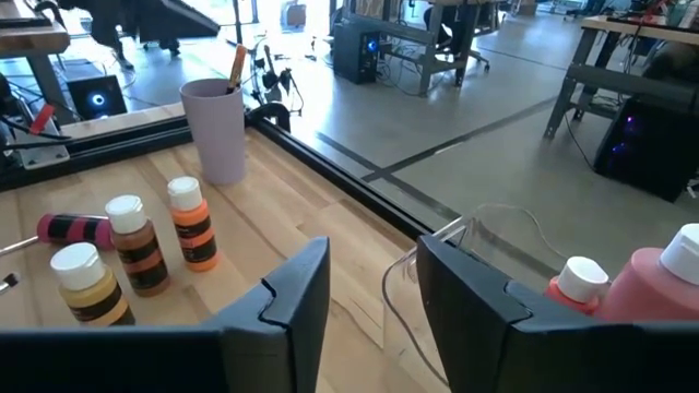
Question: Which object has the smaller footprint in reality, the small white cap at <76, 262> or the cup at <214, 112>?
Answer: the small white cap

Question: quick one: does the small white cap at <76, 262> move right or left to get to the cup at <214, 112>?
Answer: right

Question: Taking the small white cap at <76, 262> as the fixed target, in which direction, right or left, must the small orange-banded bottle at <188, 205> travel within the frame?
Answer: left

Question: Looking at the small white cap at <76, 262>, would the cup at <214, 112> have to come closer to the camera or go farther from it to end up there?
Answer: closer

